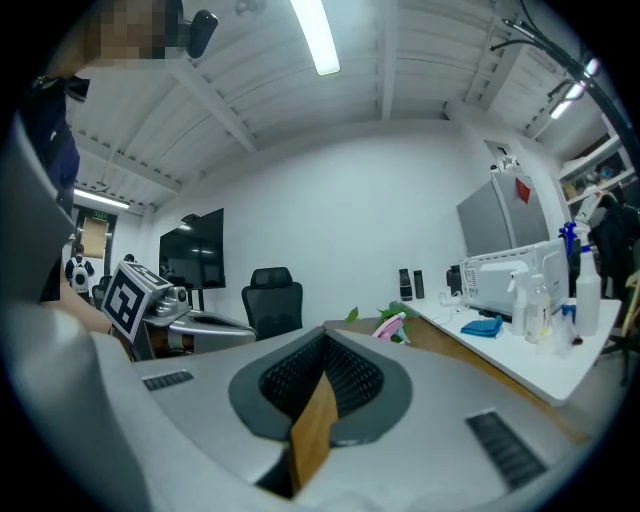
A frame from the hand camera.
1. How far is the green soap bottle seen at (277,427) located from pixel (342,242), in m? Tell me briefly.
I can't spot any green soap bottle.
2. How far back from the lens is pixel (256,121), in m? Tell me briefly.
Judging by eye, pixel (256,121) is 1.38m from the camera.
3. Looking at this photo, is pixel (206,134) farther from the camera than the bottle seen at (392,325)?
yes
